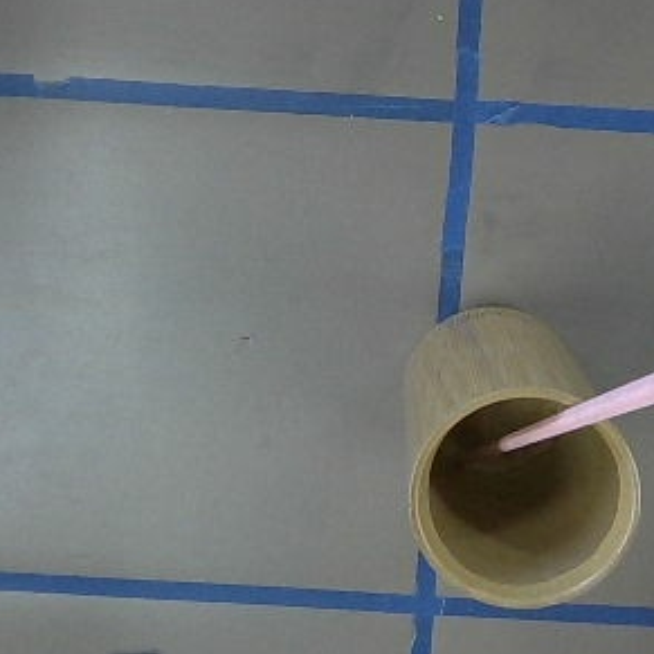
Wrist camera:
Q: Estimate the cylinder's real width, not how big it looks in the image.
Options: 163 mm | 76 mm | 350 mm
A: 76 mm
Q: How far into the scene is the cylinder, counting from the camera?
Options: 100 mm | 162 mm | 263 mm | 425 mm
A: 425 mm
